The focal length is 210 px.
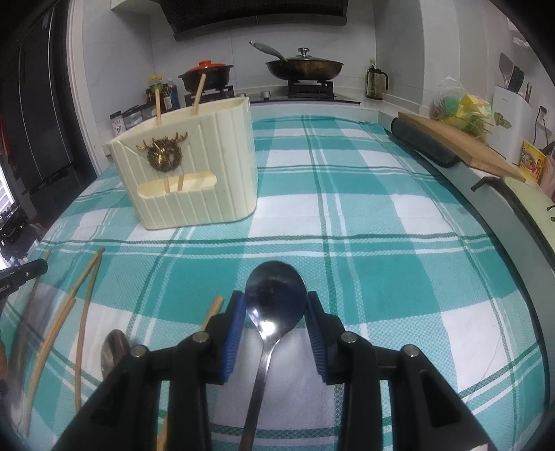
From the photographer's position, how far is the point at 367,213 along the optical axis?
0.23 m

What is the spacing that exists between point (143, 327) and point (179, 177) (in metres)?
0.15

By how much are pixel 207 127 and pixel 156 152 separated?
57 mm

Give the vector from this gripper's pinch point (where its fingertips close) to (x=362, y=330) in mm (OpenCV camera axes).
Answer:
(64, 30, 8)

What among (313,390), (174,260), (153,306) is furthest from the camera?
(174,260)

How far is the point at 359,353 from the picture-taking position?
66mm

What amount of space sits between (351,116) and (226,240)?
568 millimetres

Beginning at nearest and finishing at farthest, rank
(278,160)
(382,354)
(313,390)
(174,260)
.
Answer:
(382,354) → (313,390) → (174,260) → (278,160)

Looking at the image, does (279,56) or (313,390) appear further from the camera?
(279,56)

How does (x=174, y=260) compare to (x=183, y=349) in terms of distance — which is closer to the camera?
(x=183, y=349)

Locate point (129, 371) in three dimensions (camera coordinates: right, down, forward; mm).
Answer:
(-51, 46, 51)

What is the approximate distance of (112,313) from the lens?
0.506ft

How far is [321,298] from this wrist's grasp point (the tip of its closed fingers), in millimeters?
49

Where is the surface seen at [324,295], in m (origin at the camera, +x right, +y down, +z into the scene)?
(0.040, 0.044, 0.163)

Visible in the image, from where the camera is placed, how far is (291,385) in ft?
0.38

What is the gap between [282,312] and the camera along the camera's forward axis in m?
0.12

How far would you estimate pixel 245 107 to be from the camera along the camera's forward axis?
0.598 ft

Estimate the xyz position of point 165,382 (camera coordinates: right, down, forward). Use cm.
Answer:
(-7.9, 10.3, 11.4)

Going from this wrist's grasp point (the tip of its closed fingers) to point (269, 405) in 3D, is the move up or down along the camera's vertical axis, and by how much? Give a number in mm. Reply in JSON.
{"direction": "down", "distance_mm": 67}

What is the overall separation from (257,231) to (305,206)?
66mm

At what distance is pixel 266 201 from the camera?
0.26 m

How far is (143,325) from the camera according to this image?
0.482 ft

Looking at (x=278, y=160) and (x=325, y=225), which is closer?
(x=325, y=225)

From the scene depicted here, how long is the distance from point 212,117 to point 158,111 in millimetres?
169

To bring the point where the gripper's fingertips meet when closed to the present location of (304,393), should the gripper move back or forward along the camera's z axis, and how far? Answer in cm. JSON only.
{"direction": "back", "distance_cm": 2.0}

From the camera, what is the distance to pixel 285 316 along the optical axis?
0.12 meters

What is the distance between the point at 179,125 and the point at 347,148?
1.113 feet
